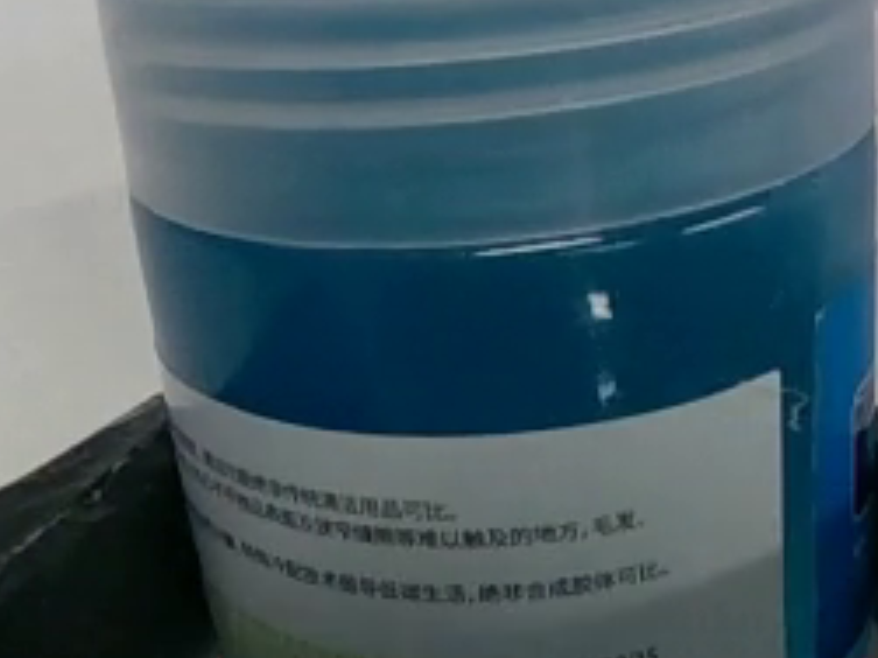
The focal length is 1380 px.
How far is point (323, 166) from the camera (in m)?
0.101
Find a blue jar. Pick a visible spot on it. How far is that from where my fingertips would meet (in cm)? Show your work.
Where the fingertips would meet: at (545, 429), depth ~ 14.9 cm
Blue jar: at (505, 159), depth ~ 10.0 cm
Ahead = object depth - fingertip depth = 10.0 - 14.9 = -4.9 cm
Right of the fingertips ~ -0.1 cm
Down from the fingertips ~ -2.5 cm
Straight-line distance = sqrt(ahead**2 + right**2 + down**2) = sqrt((-4.9)**2 + (-0.1)**2 + (-2.5)**2) = 5.5 cm
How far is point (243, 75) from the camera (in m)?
0.100
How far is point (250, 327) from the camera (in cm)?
10.8
